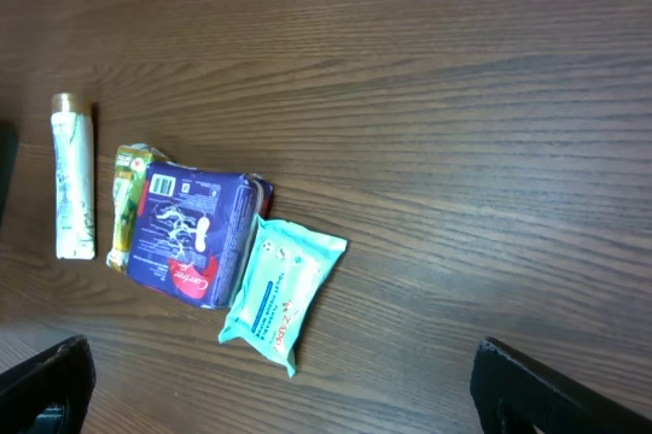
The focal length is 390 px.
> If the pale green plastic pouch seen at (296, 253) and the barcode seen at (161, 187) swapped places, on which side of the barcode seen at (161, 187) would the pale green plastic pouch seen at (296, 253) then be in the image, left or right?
left
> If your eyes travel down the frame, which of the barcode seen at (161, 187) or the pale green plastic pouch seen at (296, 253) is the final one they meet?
the pale green plastic pouch
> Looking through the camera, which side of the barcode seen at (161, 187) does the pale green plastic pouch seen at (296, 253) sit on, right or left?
right
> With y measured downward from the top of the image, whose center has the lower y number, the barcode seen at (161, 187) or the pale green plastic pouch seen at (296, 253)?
the barcode
